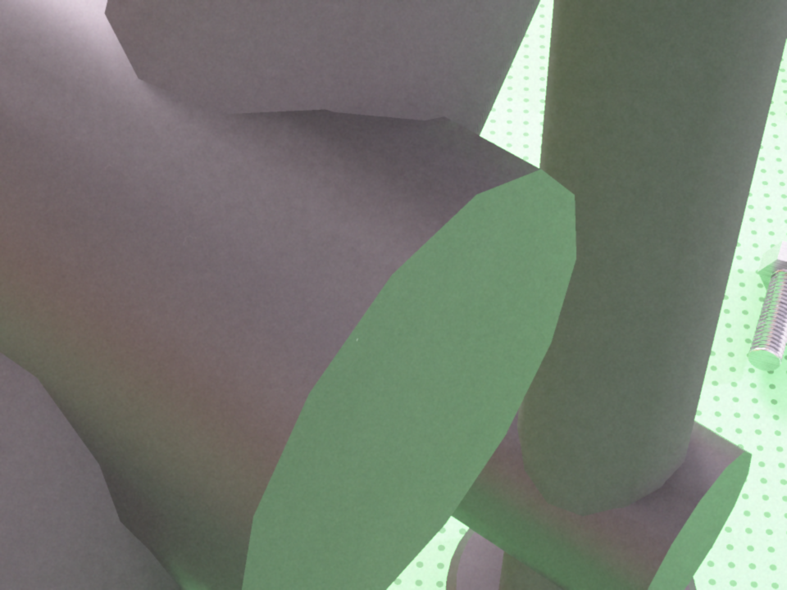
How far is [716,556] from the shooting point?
702 mm

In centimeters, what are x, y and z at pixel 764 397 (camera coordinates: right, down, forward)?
(17.4, 4.8, 75.8)

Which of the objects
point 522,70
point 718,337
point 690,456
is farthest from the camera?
point 522,70

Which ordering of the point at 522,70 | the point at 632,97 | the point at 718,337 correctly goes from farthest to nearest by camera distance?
1. the point at 522,70
2. the point at 718,337
3. the point at 632,97

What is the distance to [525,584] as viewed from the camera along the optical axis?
61.2 cm

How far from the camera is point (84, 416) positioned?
21.0cm

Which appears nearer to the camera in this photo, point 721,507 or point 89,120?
point 89,120

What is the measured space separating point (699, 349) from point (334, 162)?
0.303 meters

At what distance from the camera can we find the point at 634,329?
18.43 inches

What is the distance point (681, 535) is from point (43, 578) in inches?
14.42

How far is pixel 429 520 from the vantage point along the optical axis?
0.254m

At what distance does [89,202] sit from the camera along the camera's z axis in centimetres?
20.8

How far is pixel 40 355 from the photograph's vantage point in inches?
8.29

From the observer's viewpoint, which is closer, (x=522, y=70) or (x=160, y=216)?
(x=160, y=216)

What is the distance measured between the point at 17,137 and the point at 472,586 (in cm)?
46.4

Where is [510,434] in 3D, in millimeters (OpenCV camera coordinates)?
(41, 49, 566)

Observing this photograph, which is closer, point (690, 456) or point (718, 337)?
point (690, 456)

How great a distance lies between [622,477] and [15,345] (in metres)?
0.348

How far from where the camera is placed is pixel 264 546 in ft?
0.669

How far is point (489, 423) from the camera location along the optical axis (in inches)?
10.00

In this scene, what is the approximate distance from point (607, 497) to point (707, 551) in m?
0.084

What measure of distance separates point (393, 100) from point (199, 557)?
0.065 m

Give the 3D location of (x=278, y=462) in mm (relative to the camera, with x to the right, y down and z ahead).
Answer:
(-14, 20, 195)
